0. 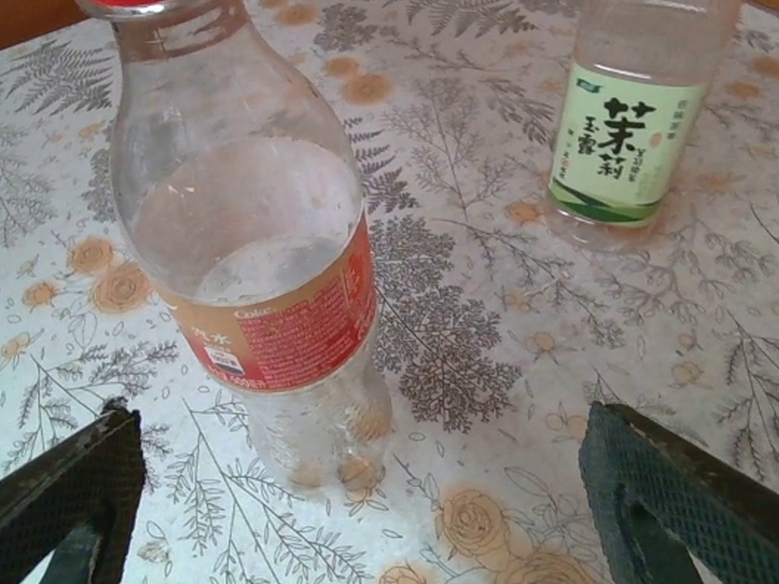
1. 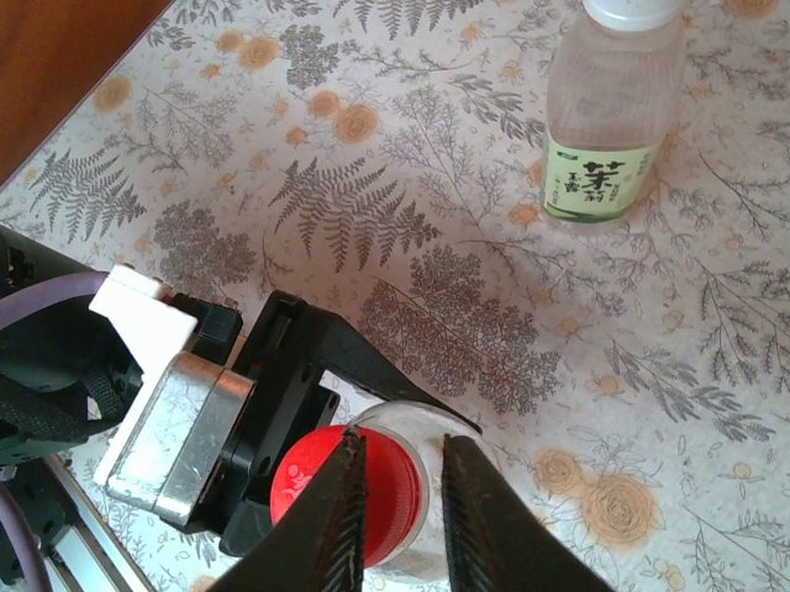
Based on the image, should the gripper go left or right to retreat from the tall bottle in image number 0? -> right
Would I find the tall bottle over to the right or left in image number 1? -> right
